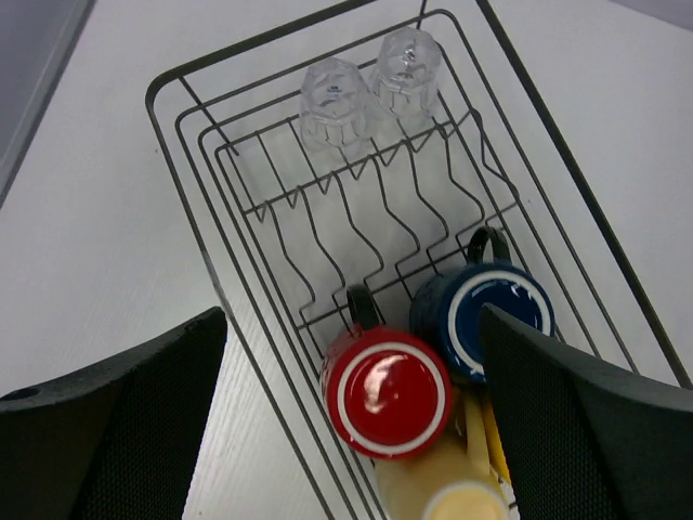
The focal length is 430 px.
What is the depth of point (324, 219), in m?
0.381
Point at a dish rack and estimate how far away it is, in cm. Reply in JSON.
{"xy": [292, 226], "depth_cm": 37.9}
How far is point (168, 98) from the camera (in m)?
0.395
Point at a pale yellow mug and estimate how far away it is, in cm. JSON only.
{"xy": [448, 482], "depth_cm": 25.2}
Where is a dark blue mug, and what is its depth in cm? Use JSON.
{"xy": [448, 302], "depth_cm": 28.2}
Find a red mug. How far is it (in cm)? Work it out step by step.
Position in the image: (386, 387)
Opposite edges: (334, 426), (416, 337)
Size in the image = sqrt((416 - 334)**2 + (426 - 337)**2) = 121 px
Physical size ~ 7.7 cm
Distance = focal length * physical size / size in the image = 430 * 7.7 / 121 = 27.4 cm
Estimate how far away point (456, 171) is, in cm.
39.6
